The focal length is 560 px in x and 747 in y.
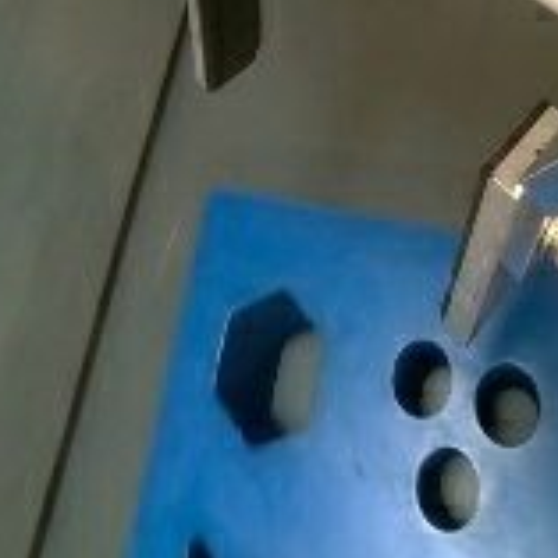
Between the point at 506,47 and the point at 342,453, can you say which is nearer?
the point at 342,453

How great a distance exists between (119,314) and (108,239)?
3.0 cm

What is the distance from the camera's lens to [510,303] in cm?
16.9

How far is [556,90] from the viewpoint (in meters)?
0.225

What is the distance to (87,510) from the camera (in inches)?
11.06

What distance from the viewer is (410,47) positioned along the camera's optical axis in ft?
0.839

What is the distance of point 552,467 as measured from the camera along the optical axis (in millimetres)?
156

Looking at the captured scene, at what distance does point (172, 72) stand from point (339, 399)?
0.624ft

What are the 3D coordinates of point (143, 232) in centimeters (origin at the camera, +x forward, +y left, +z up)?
(30.0, 7.2, 1.9)

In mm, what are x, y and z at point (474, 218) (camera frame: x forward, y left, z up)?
(110, -39, 9)

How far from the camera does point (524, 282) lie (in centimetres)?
16.9

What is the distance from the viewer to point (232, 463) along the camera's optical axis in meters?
0.198

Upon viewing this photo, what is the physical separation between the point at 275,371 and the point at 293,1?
0.145m

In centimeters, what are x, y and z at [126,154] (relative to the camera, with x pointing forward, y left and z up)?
(29.7, 8.0, 4.9)

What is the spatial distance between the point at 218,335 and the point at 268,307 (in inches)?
0.80

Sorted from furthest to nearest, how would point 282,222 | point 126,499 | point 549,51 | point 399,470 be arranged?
point 126,499
point 549,51
point 282,222
point 399,470

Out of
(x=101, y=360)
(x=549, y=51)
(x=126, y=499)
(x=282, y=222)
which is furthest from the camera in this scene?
(x=101, y=360)

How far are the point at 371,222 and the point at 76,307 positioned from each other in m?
0.168

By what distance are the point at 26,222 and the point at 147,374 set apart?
8.2 cm

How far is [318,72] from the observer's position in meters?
0.274

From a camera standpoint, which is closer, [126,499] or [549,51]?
[549,51]

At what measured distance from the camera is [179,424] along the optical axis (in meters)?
0.210

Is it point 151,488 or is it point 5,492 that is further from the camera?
point 5,492
